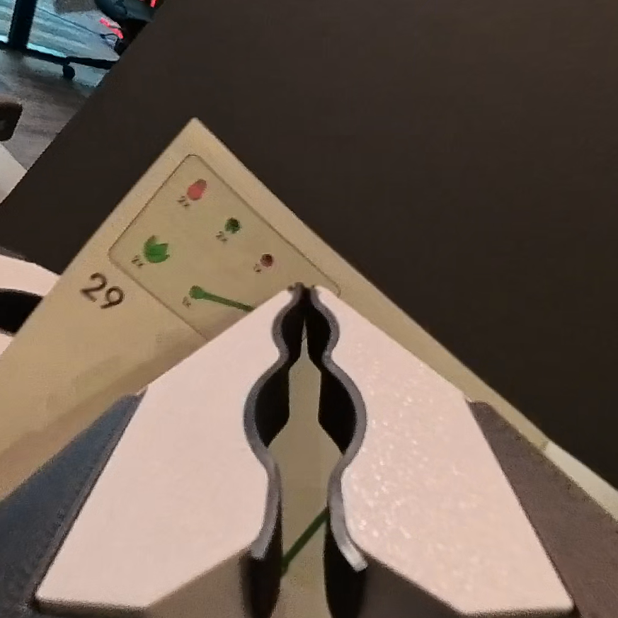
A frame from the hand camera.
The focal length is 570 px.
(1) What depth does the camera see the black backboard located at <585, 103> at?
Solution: 6.9 inches
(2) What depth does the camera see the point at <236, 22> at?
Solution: 8.6 inches
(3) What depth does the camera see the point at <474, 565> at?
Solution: 2.6 inches
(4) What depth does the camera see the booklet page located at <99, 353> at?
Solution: 5.1 inches
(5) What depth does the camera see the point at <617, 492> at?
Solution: 6.1 inches
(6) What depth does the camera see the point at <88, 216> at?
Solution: 8.7 inches
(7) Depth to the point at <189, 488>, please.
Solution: 3.0 inches
